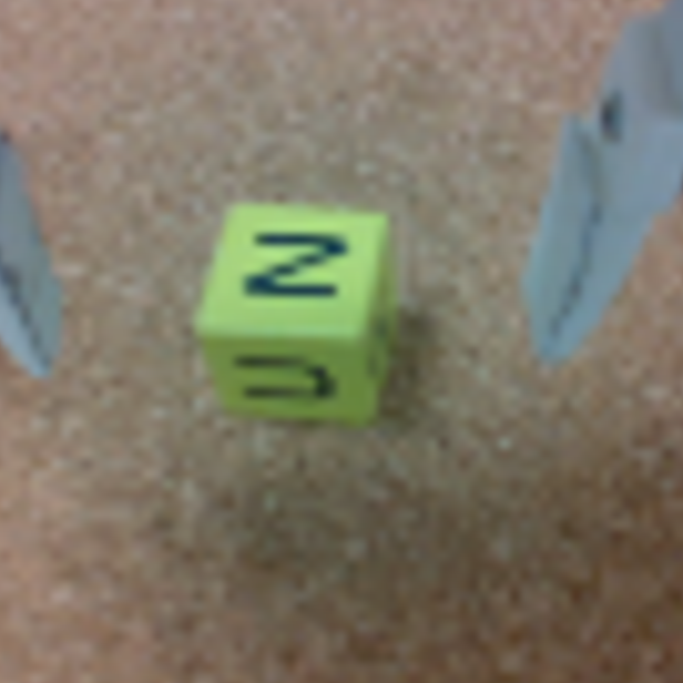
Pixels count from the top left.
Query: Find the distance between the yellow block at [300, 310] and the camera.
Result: 8in.
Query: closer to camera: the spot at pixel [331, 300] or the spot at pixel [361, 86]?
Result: The spot at pixel [331, 300].
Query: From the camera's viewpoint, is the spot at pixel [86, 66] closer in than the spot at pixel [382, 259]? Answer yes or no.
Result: No.
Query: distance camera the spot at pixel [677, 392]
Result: 9in.
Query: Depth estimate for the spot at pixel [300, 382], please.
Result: 9in.
